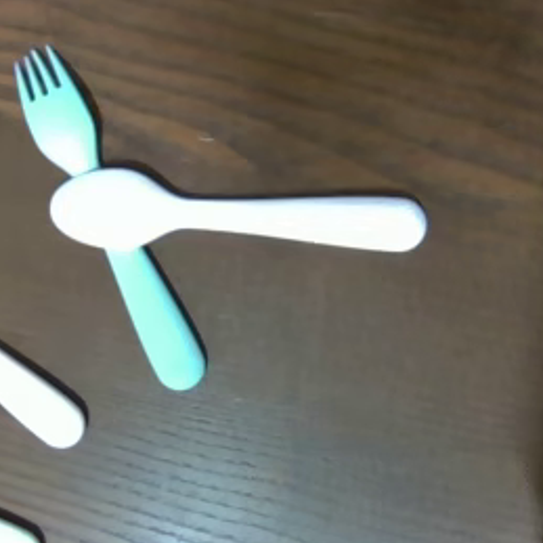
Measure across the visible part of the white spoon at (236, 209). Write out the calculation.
Real span ≈ 15.8 cm
Edge pixels: (51, 209), (422, 209)
Span in the image = 422 - 51 = 371 px
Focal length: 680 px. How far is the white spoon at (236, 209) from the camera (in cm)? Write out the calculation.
Depth = focal length × real span / span in the image = 680 × 15.8 / 371 = 29.0 cm
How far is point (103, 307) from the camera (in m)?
0.301
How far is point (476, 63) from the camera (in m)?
0.283
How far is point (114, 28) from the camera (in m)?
0.290
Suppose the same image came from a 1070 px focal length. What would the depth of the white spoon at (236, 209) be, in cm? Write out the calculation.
Depth = focal length × real span / span in the image = 1070 × 15.8 / 371 = 45.6 cm
